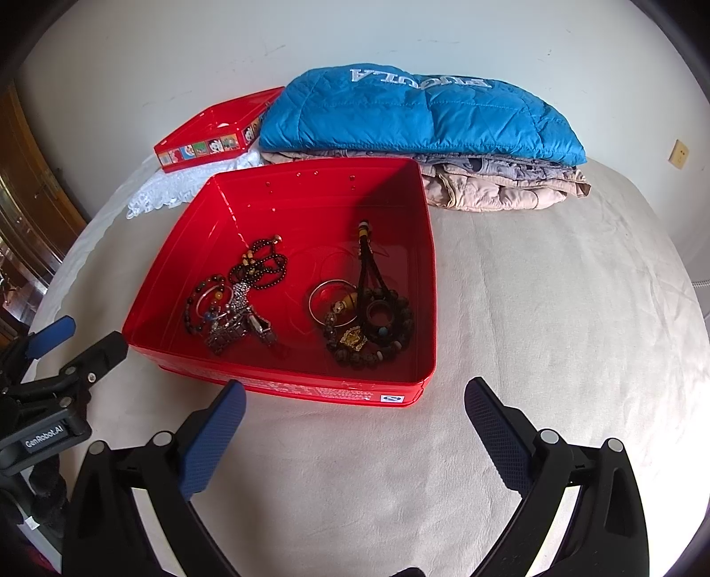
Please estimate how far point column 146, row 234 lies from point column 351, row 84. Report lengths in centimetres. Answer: I get 40.6cm.
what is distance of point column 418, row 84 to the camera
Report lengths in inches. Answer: About 13.0in.
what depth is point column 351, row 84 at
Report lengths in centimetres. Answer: Looks like 31.2cm.
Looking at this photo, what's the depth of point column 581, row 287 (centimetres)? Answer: The camera is 23.2cm from point column 581, row 287.
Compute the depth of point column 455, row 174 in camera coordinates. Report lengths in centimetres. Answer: 29.8cm or so.
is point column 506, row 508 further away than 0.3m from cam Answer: no
